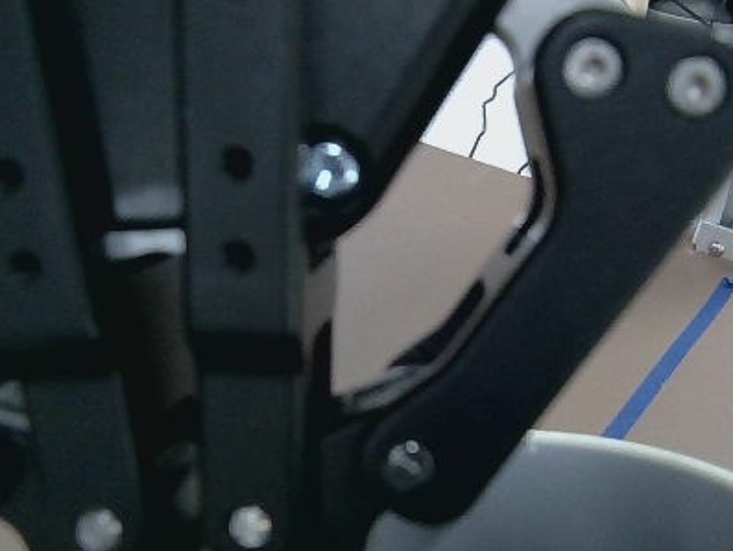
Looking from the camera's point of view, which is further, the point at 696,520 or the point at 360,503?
the point at 696,520

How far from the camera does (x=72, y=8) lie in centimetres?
9.4

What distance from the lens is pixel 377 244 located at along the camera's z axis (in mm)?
565

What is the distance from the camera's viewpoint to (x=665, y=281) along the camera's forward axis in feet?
1.729

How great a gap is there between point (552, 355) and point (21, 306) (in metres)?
0.062

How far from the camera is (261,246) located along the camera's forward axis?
0.095 meters

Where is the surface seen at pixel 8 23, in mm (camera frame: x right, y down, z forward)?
(-37, -26, 91)

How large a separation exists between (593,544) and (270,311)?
8.3 cm

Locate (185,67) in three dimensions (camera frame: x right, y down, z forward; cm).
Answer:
(-1.9, -2.1, 9.1)

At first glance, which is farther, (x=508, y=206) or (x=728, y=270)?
(x=508, y=206)

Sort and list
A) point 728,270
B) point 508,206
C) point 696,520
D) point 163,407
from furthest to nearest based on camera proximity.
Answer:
point 508,206 → point 728,270 → point 696,520 → point 163,407

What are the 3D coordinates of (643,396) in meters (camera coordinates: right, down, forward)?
(0.146, 0.064, 0.441)

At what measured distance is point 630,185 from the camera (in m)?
0.093

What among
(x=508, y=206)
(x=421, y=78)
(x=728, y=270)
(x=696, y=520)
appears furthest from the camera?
(x=508, y=206)

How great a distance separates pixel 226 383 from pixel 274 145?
2.9 centimetres

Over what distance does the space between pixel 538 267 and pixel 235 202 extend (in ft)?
0.113

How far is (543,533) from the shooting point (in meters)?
0.150

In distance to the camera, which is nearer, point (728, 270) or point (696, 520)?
point (696, 520)

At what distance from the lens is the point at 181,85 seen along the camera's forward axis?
9.2 cm

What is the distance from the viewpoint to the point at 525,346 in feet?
0.325

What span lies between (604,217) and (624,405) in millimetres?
365

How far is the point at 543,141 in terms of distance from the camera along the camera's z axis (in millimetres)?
94
